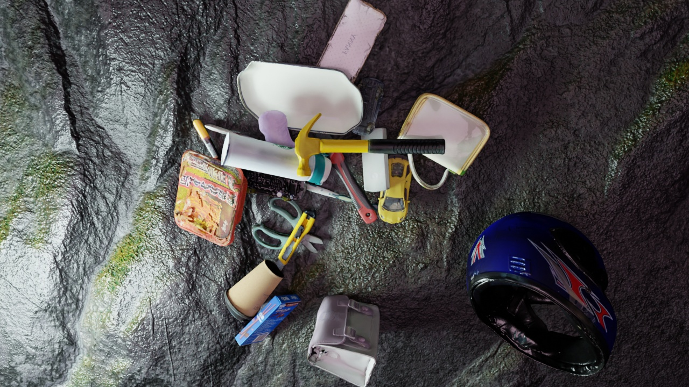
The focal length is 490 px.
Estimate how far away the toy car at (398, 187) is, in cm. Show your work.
Edge pixels: (400, 157), (390, 223)
Physical size parallel to the image plane ≈ 14.6 cm
Size in pixels = √((400 − 390)² + (223 − 157)²) = 67 px
Depth = focal length × physical size / size in pixels = 490 × 14.6 / 67 = 106.8 cm
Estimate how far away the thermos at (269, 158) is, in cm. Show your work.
Edge pixels: (221, 148), (330, 171)
Physical size parallel to the image plane ≈ 23.1 cm
Size in pixels = √((330 − 221)² + (171 − 148)²) = 111 px
Depth = focal length × physical size / size in pixels = 490 × 23.1 / 111 = 102.0 cm
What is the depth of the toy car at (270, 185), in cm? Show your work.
Edge pixels: (245, 176), (306, 188)
Physical size parallel to the image plane ≈ 13.8 cm
Size in pixels = √((306 − 245)² + (188 − 176)²) = 62 px
Depth = focal length × physical size / size in pixels = 490 × 13.8 / 62 = 109.1 cm
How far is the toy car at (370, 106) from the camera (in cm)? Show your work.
Edge pixels: (372, 78), (364, 135)
Physical size parallel to the image plane ≈ 12.2 cm
Size in pixels = √((372 − 364)² + (135 − 78)²) = 58 px
Depth = focal length × physical size / size in pixels = 490 × 12.2 / 58 = 103.1 cm
